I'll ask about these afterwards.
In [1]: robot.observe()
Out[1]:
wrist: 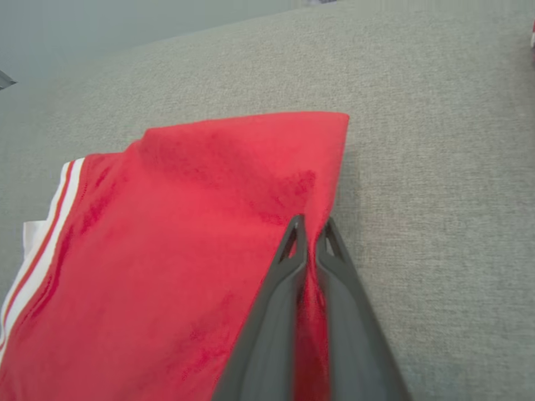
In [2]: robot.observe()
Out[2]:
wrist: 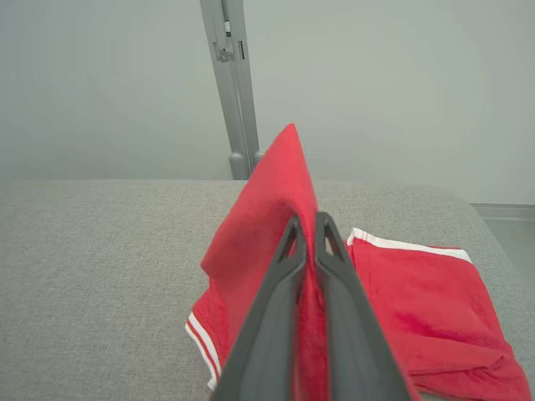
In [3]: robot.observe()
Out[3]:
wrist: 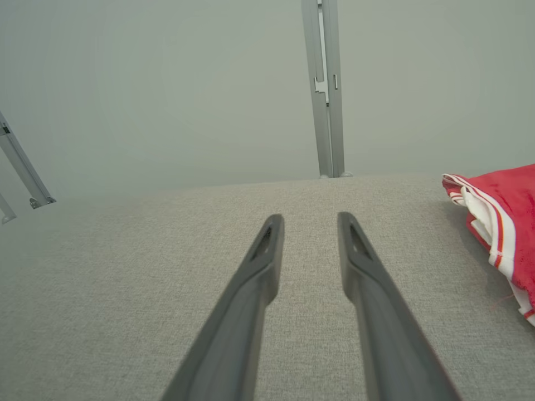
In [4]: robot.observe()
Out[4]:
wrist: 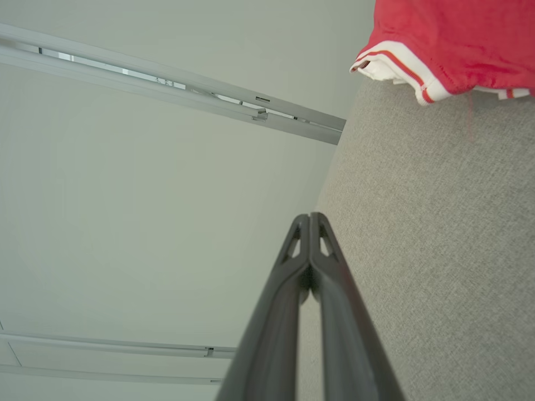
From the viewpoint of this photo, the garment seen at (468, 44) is 138 mm away.
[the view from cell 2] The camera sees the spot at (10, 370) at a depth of 265 mm.
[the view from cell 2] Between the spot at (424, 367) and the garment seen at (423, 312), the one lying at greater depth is the garment seen at (423, 312).
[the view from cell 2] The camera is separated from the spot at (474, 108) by 585 mm.
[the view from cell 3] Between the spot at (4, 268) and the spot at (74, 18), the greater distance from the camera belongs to the spot at (74, 18).
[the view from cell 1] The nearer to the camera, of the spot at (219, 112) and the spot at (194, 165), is the spot at (194, 165).
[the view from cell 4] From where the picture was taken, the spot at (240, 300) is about 1058 mm away.
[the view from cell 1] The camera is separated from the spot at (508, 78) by 162 mm.
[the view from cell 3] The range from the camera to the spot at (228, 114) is 768 mm.
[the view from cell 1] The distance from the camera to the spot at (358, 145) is 175 mm.
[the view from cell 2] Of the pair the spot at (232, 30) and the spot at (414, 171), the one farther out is the spot at (414, 171).
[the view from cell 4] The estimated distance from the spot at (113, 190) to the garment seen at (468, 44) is 870 mm.
